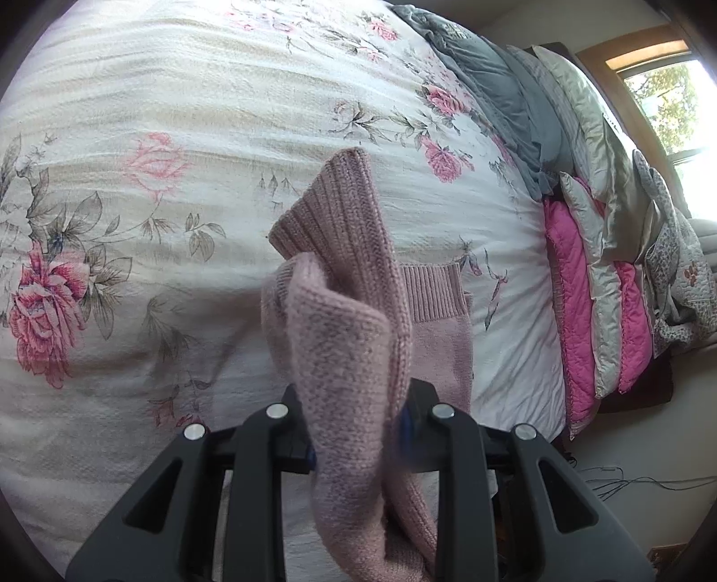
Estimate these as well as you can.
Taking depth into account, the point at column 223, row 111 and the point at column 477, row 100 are 69.5 cm apart.
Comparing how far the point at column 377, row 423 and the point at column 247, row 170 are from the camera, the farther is the point at column 247, row 170.
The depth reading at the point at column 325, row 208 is 9.7 cm.
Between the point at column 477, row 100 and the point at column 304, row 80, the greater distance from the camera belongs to the point at column 477, row 100.
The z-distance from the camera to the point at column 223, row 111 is 23.6 cm.
